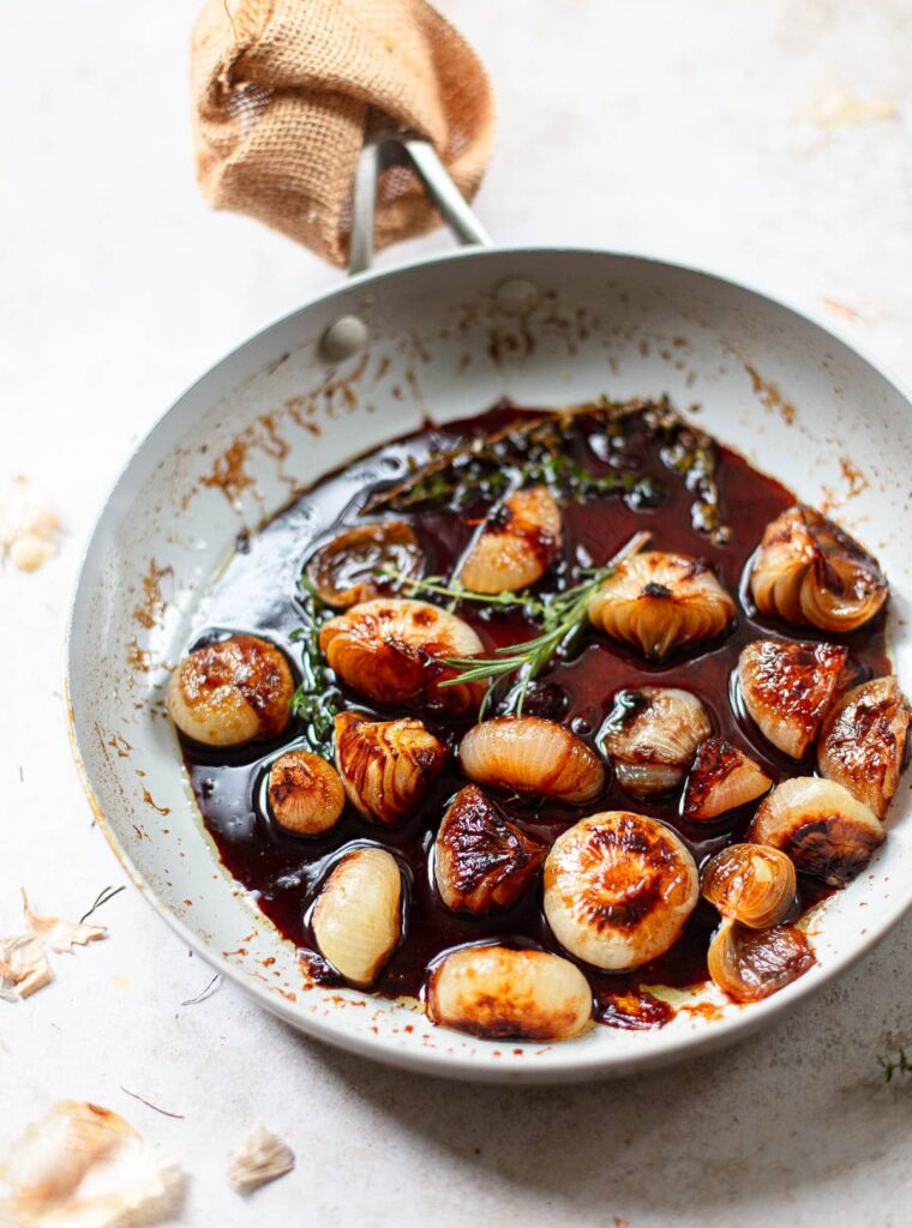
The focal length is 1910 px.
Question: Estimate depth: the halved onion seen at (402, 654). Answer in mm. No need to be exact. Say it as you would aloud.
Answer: Five hundred seventy millimetres

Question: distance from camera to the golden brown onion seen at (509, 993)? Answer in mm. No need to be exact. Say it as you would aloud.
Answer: Five hundred twenty millimetres

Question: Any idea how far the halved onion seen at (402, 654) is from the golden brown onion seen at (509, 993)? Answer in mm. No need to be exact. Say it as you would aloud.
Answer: One hundred nine millimetres

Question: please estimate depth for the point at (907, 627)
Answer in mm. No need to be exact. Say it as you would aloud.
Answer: Five hundred ninety-seven millimetres

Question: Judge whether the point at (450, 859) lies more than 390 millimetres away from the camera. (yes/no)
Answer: Yes

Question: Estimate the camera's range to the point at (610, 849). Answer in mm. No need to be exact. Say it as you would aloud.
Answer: Five hundred thirty-seven millimetres

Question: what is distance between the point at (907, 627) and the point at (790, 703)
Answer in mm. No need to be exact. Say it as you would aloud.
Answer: Fifty-eight millimetres

